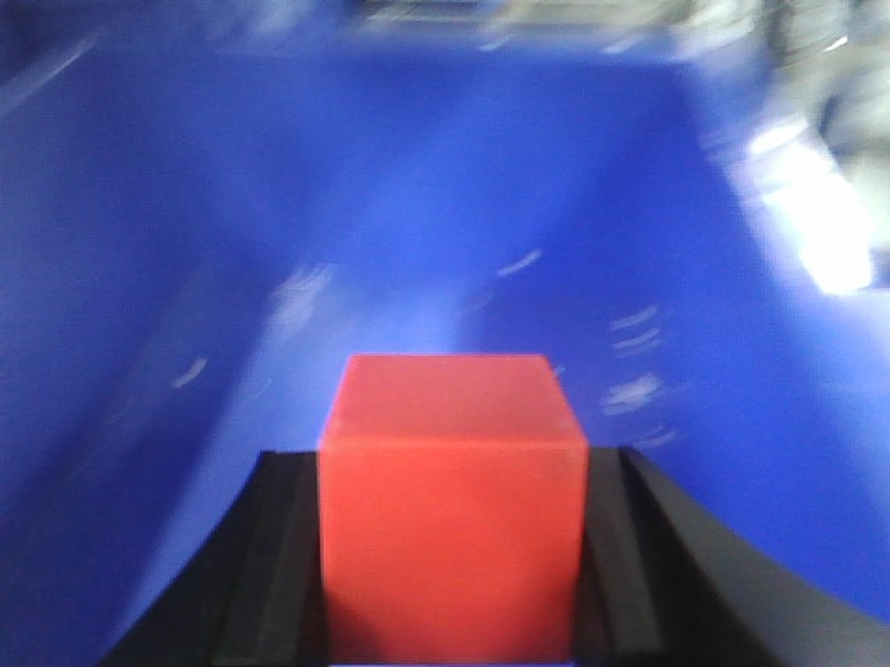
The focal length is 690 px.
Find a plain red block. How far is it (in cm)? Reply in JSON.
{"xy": [448, 502], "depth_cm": 8.6}
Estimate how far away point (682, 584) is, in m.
0.081
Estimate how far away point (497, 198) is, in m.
0.422
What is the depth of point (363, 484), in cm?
8.5
